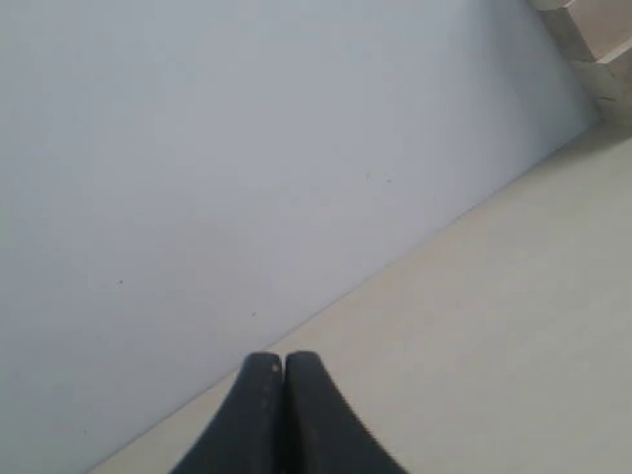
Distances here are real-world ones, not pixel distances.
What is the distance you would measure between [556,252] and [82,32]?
0.439m

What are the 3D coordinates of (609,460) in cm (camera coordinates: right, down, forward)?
(15.5, 11.8, 35.5)

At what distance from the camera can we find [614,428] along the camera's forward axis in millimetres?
368

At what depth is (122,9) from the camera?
542 mm

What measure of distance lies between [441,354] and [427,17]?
0.300m

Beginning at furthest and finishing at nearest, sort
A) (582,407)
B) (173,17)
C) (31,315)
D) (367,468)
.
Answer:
(31,315)
(173,17)
(582,407)
(367,468)

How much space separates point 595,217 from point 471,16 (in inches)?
8.31

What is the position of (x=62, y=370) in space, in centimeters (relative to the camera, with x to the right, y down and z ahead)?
(-27.1, 14.2, 67.3)

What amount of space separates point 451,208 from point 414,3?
0.203m

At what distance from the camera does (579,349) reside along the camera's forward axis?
1.409 feet

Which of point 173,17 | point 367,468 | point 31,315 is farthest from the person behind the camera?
point 31,315

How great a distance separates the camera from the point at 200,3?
1.806 ft

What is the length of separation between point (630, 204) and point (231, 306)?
37.9 centimetres

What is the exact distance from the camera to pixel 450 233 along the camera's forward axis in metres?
0.656

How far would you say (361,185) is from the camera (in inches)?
24.91

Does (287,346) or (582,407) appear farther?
(287,346)

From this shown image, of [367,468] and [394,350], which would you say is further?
[394,350]

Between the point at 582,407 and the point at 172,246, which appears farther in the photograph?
the point at 172,246

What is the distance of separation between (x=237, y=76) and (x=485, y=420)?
13.98 inches

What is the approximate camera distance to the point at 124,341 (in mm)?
669

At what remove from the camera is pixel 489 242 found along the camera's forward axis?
1.961ft

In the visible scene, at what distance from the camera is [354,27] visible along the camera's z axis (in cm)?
57.7

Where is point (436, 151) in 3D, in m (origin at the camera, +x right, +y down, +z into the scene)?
(0.117, -0.084, 0.630)
